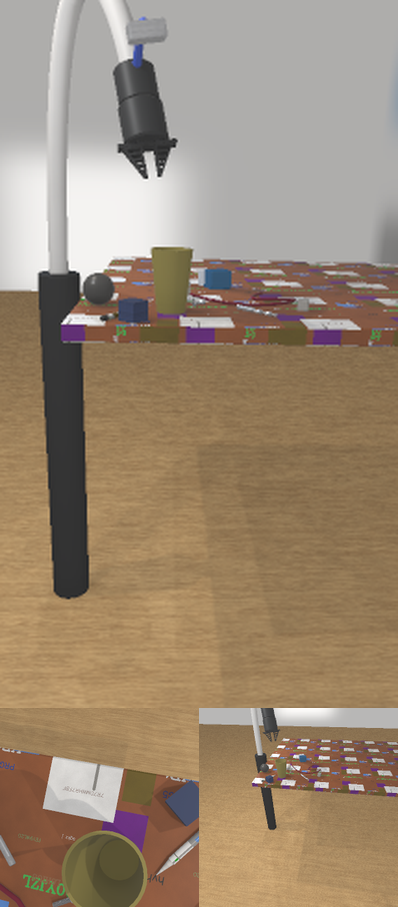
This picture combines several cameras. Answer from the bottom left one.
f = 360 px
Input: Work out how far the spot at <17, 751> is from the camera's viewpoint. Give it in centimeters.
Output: about 42.8 cm
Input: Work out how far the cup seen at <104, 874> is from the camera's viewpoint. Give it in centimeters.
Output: about 39.9 cm
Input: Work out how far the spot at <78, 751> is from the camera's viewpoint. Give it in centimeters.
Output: about 123.8 cm
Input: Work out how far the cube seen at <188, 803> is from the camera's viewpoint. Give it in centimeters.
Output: about 35.9 cm
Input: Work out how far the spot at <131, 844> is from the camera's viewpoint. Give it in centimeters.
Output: about 29.4 cm
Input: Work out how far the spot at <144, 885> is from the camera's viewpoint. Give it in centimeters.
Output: about 29.1 cm
